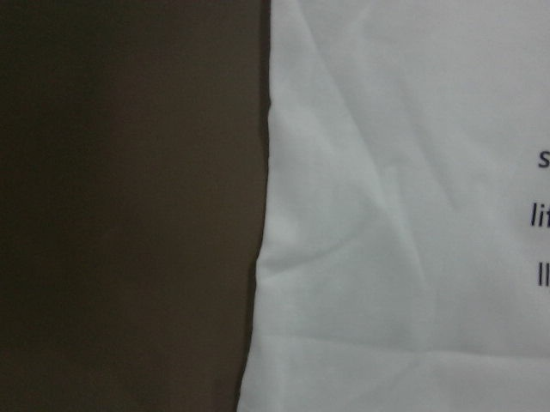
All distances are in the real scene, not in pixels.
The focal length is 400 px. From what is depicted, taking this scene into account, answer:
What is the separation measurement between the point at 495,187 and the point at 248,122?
0.341 feet

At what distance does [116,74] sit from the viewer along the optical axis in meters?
0.151

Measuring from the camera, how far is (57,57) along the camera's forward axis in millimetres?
149

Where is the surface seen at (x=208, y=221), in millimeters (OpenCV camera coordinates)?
(-26, 5, 156)

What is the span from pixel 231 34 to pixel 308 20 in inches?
1.19

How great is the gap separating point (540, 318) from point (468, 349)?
33 mm

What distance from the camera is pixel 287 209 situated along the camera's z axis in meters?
0.157

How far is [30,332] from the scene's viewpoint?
155 millimetres

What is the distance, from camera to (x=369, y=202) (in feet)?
0.521

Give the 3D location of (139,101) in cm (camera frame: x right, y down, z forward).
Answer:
(-5.1, -4.0, 15.2)

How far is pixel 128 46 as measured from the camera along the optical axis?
5.92 inches

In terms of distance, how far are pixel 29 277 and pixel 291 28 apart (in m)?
0.139

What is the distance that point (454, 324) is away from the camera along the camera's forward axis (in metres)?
0.166

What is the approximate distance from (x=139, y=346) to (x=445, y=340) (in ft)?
0.410

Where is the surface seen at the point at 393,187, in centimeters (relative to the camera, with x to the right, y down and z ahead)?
(4.7, -0.8, 16.1)

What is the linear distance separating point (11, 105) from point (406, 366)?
0.611ft

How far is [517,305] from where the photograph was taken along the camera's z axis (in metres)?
0.166

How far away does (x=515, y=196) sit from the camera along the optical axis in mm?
164
